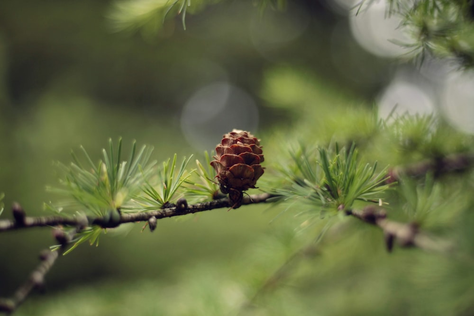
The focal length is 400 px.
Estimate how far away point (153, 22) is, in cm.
22.3
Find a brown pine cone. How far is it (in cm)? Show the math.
Location: (238, 162)
Edge pixels: (234, 201), (241, 130)
Span in the image = sqrt((241 - 234)^2 + (201 - 130)^2) = 71 px
True span ≈ 2.8 cm
Distance from the camera = focal length * true span / span in the image = 400 * 2.8 / 71 = 15.8 cm
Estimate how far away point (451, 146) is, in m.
0.230
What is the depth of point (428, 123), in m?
0.230
